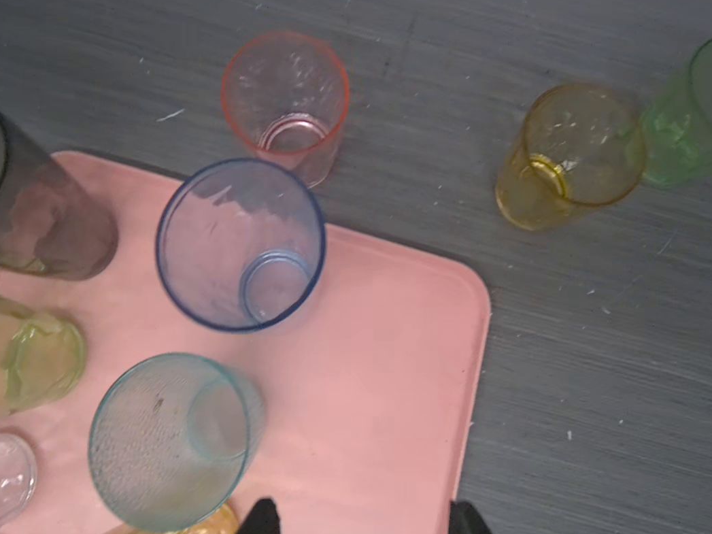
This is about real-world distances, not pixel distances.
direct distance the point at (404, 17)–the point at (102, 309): 34.5 cm
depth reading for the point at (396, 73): 40.0 cm
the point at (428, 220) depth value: 37.5 cm
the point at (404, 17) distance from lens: 41.1 cm
